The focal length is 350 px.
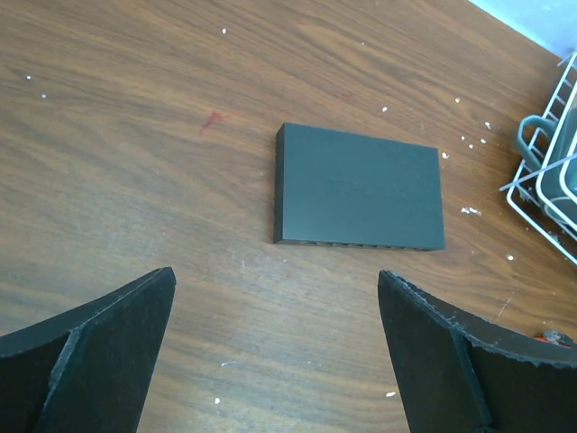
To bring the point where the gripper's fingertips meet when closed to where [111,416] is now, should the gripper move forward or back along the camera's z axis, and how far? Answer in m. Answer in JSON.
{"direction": "back", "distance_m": 0.051}

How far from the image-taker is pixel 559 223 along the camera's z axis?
0.375 metres

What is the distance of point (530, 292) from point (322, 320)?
251 mm

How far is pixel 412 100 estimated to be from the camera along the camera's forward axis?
0.378m

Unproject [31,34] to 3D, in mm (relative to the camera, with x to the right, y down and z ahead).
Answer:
(-200, -140, 265)

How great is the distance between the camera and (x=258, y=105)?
1.038ft

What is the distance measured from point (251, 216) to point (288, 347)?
0.364ft

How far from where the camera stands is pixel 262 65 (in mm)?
326

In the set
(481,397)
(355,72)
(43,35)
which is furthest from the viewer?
(355,72)

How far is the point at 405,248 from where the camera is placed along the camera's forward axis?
326 mm

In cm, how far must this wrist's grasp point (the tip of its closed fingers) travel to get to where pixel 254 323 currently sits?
14.6

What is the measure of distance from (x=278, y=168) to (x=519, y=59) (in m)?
0.379

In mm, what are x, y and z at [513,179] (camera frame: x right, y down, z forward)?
(256, -47, 407)

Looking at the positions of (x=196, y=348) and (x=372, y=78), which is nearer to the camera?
(x=196, y=348)

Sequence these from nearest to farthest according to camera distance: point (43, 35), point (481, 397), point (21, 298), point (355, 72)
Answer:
point (481, 397) < point (21, 298) < point (43, 35) < point (355, 72)

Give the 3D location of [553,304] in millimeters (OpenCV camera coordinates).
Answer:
(291, 96, 391)

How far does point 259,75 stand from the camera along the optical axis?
32.2cm

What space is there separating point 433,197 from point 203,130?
0.713ft

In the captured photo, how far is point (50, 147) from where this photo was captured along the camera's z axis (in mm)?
255

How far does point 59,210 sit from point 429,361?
0.261 m

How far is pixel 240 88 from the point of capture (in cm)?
31.3

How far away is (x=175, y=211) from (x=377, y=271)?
0.185 metres

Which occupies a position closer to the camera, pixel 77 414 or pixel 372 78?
pixel 77 414

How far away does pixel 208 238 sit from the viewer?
280 mm

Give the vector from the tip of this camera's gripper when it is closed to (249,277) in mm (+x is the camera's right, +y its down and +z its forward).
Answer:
(-28, 23, 137)

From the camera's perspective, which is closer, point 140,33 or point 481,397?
point 481,397

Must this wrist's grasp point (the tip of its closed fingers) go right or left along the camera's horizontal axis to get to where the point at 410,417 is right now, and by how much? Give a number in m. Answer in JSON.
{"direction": "right", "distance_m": 0.045}
